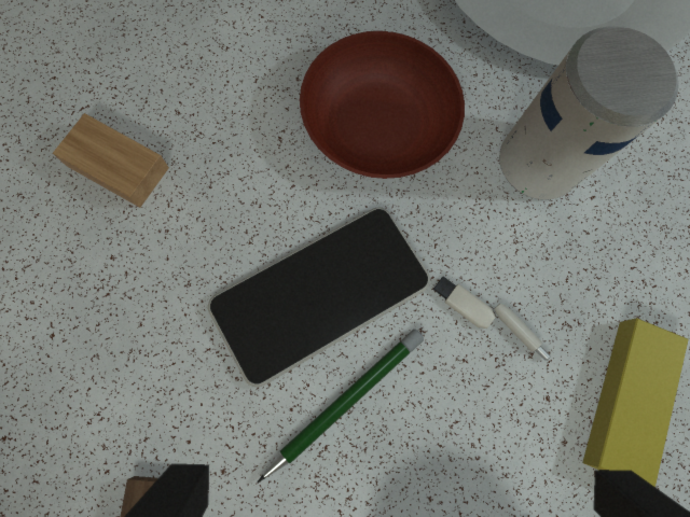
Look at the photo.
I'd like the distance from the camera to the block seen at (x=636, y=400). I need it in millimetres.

Estimated at 343 millimetres.

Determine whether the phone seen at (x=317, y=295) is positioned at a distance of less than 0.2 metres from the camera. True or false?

False.

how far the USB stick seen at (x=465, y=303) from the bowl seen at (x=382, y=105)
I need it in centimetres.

Around 17.2 centimetres, point to point.

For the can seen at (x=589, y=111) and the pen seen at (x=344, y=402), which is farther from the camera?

The pen is the more distant one.

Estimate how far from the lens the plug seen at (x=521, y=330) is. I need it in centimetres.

Close to 36.4 centimetres.

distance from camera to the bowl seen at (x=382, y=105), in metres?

Its depth is about 0.411 metres.

